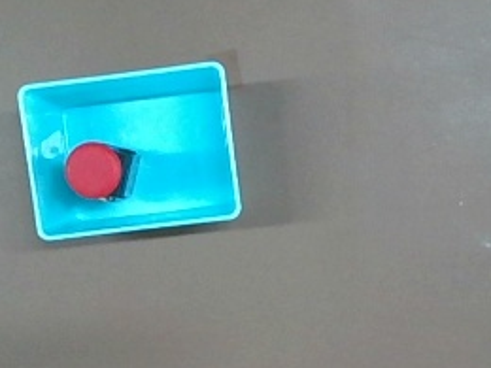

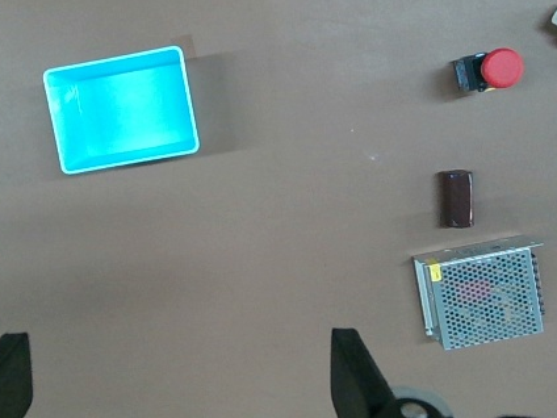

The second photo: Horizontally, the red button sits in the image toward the right.
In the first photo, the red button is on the left.
